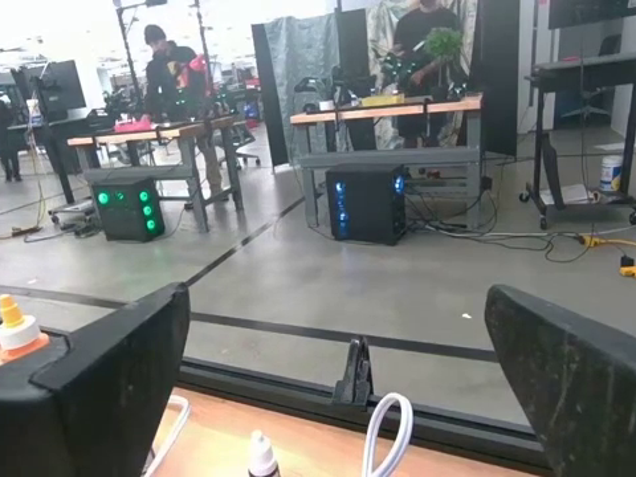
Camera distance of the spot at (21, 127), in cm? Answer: about 451.7 centimeters
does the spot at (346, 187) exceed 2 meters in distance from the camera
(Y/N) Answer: Y
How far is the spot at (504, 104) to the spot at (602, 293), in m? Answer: about 2.546 meters
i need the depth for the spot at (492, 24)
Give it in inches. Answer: about 147.8 inches
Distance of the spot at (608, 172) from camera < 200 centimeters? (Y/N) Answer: N
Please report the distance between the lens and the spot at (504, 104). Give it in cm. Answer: about 402.5 centimeters
